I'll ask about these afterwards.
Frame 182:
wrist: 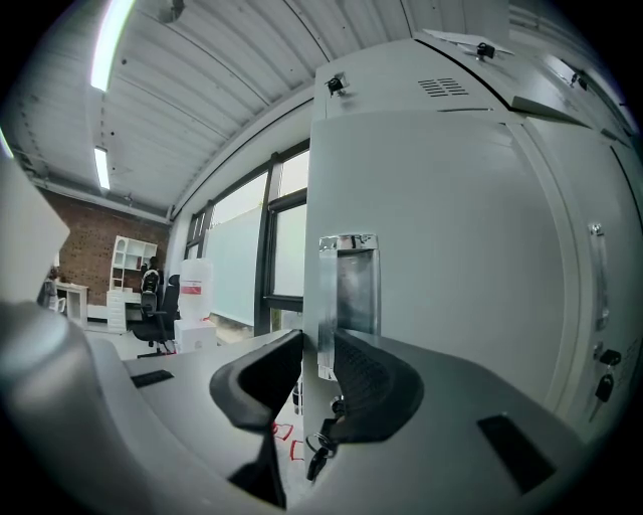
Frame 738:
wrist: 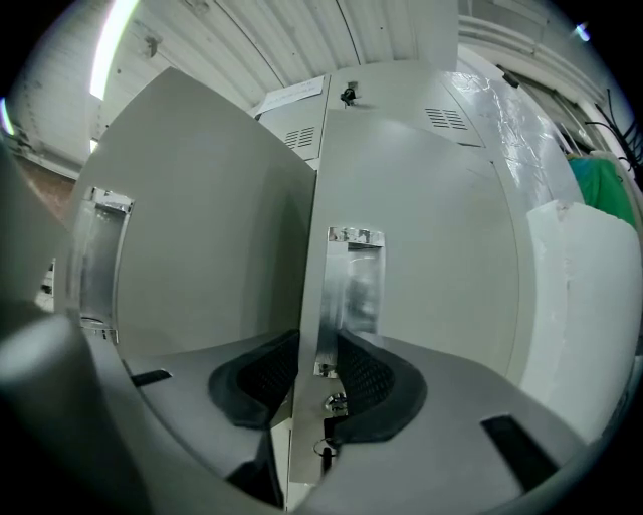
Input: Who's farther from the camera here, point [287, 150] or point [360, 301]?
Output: point [287, 150]
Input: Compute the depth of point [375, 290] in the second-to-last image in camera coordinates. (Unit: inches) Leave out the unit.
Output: 4.1
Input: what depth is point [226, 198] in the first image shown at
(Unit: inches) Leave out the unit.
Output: 84.6
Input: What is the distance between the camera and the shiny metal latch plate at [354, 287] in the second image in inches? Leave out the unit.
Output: 4.3
